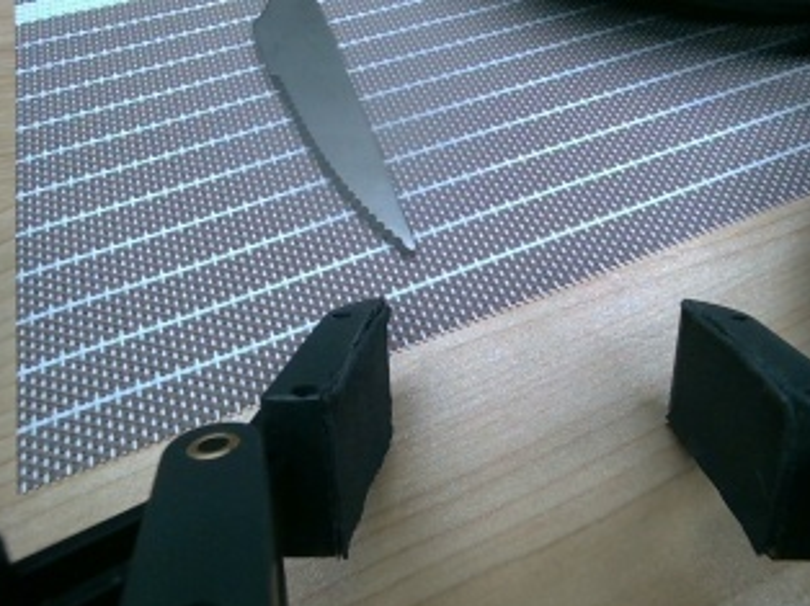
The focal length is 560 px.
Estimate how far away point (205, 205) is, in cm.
13.3
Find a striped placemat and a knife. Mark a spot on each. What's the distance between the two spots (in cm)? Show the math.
Striped placemat: at (163, 259), depth ≈ 12.5 cm
Knife: at (328, 117), depth ≈ 14.7 cm
Difference across the image ≈ 5.0 cm
Depth difference = 14.7 - 12.5 = 2.2 cm
Total distance = sqrt(difference across the image^2 + depth difference^2) = sqrt(5.0^2 + 2.2^2) = 5.5 cm
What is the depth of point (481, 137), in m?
0.145
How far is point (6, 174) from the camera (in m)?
0.139
